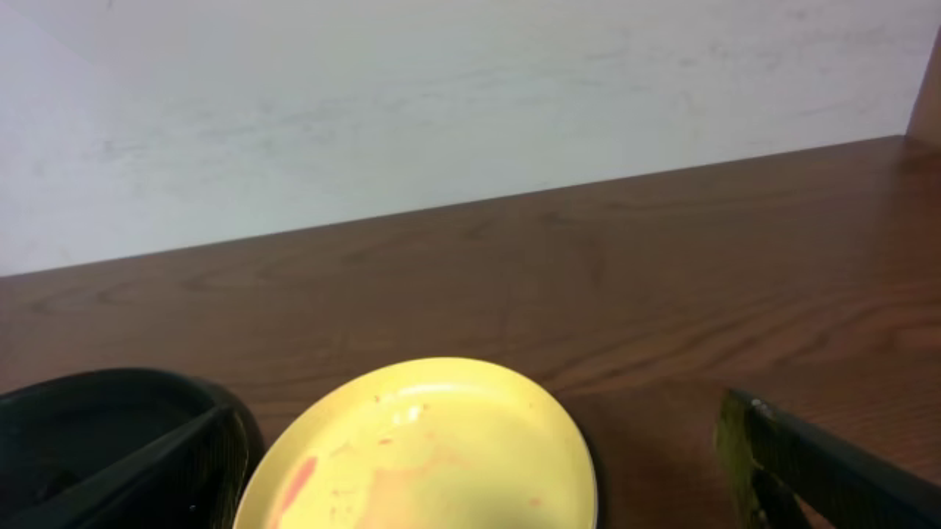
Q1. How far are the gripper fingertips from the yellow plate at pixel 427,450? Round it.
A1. 9 in

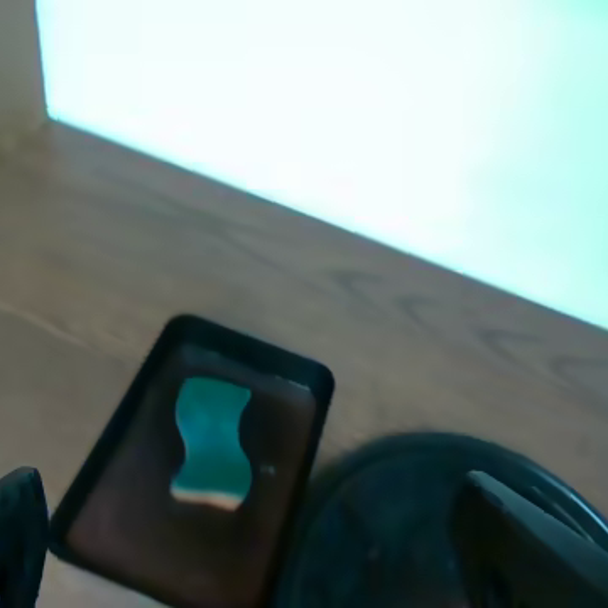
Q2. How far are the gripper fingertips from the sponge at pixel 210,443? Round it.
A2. 17 in

